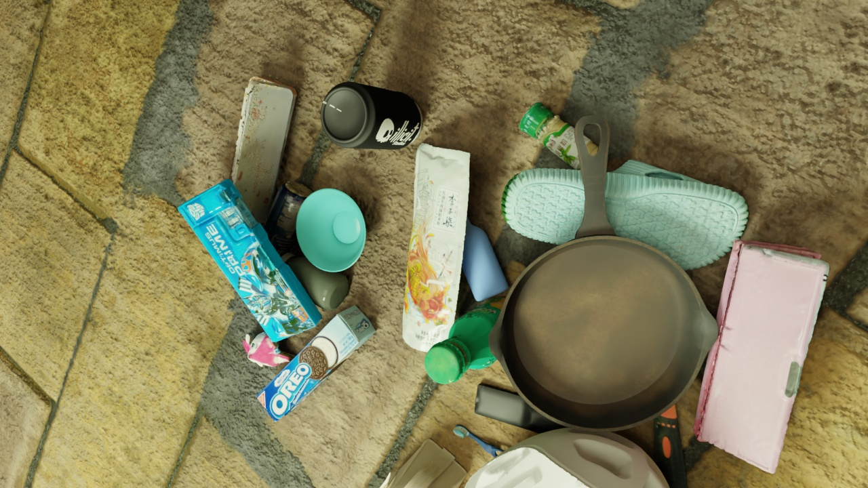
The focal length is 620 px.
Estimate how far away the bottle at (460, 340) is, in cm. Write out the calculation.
Endpoints: (503, 297), (434, 382)
True size ≈ 13.3 cm
Size in the image = √((503 - 434)² + (382 - 297)²) = 109 px
Depth = focal length × true size / size in the image = 620 × 13.3 / 109 = 75.7 cm
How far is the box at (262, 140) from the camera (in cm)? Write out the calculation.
Endpoints: (288, 85), (257, 220)
True size ≈ 21.4 cm
Size in the image = √((288 - 257)² + (220 - 85)²) = 139 px
Depth = focal length × true size / size in the image = 620 × 21.4 / 139 = 95.5 cm
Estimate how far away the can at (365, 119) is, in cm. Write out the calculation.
Endpoints: (320, 108), (420, 130)
True size ≈ 13.4 cm
Size in the image = √((420 - 320)² + (130 - 108)²) = 102 px
Depth = focal length × true size / size in the image = 620 × 13.4 / 102 = 81.5 cm
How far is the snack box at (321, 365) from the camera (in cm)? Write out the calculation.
Endpoints: (264, 408), (364, 315)
True size ≈ 21.3 cm
Size in the image = √((364 - 264)² + (408 - 315)²) = 137 px
Depth = focal length × true size / size in the image = 620 × 21.3 / 137 = 96.4 cm
